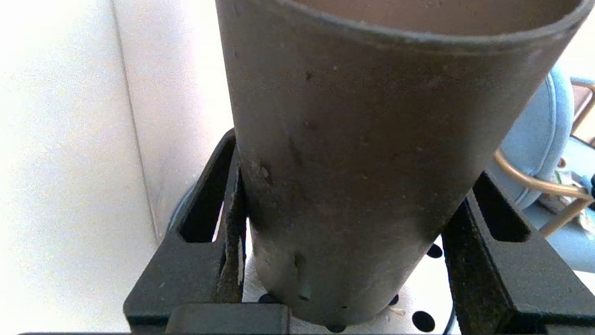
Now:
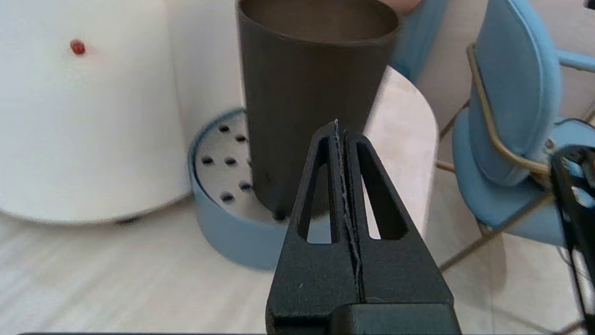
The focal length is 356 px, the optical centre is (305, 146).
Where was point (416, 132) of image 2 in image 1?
hidden
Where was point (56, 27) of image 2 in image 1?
out of view
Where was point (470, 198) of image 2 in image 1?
hidden
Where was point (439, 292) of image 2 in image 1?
on the gripper
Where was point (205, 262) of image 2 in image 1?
out of view
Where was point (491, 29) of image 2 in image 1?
hidden
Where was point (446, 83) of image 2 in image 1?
hidden
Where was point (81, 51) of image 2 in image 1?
out of view
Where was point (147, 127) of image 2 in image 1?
[82, 222]
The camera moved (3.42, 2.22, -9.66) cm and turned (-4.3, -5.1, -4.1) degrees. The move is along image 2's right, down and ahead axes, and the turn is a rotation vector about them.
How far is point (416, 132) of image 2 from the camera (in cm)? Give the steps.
In image 1: hidden, so can't triangulate
Depth ~ 39.3 cm
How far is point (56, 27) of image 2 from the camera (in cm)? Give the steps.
In image 1: out of view, so can't triangulate
Depth ~ 16.1 cm
